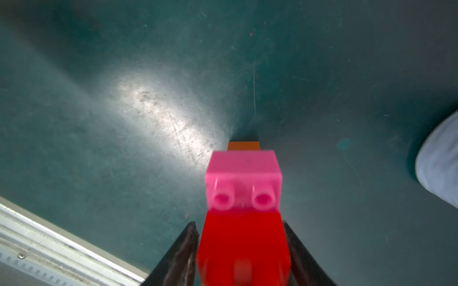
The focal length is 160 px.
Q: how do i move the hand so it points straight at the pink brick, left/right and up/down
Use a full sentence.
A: Along its own axes, the gripper should go toward the pink brick by 0.3 inches right and 1.7 inches up.
